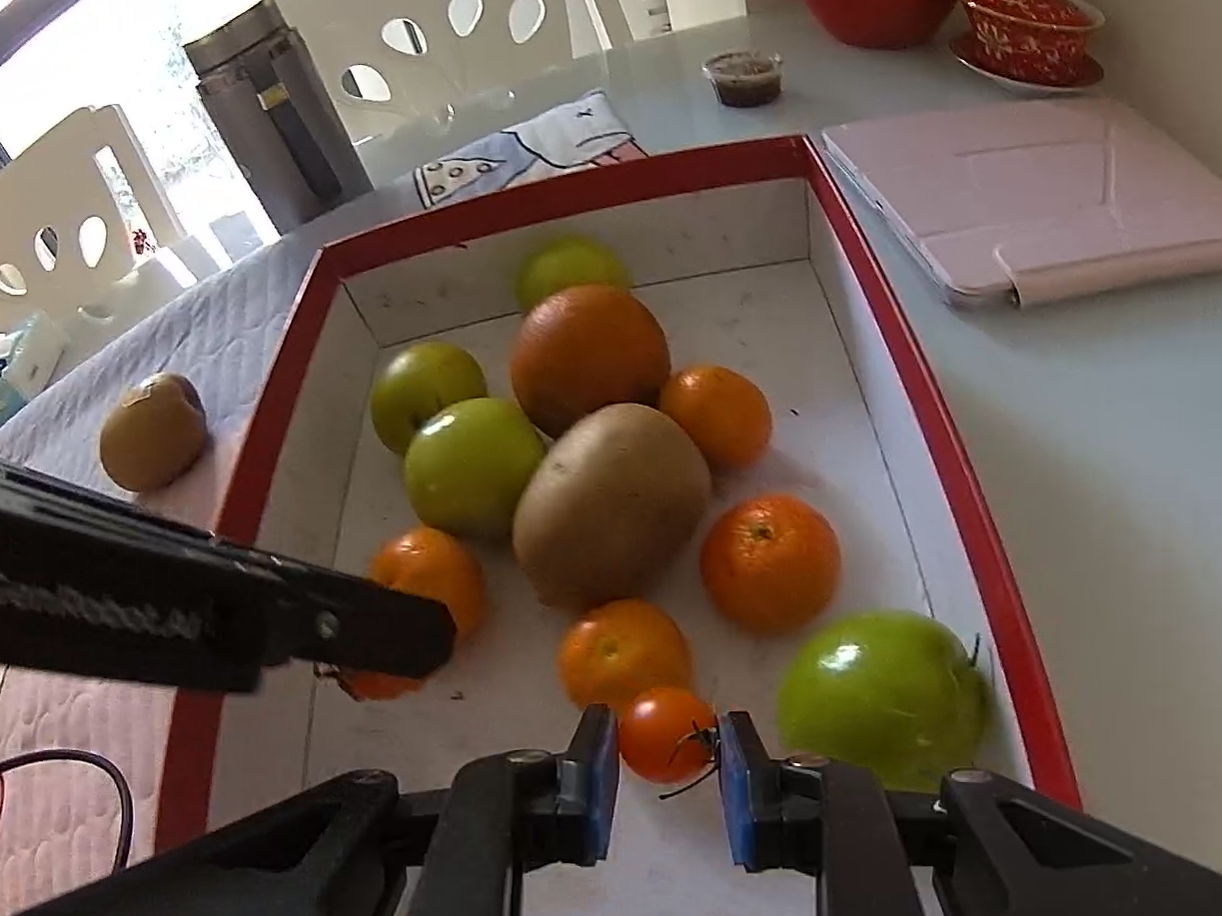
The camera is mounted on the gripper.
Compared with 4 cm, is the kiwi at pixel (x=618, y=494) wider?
yes

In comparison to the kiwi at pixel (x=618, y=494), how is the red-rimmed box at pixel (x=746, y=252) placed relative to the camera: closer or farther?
farther

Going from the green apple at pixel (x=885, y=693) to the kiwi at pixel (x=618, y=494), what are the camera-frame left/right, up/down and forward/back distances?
left 6.4 cm, up 4.9 cm, forward 4.8 cm

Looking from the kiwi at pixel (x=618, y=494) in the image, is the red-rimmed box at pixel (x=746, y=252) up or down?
up

